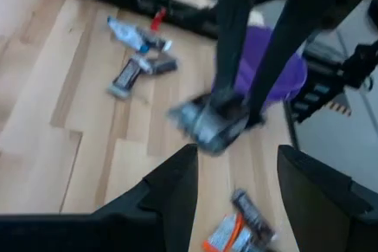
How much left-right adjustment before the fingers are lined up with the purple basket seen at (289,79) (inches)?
That's 4.9 in right.
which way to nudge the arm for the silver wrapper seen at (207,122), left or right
From what I can see, left.
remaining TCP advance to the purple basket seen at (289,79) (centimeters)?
Close to 39.1 cm.
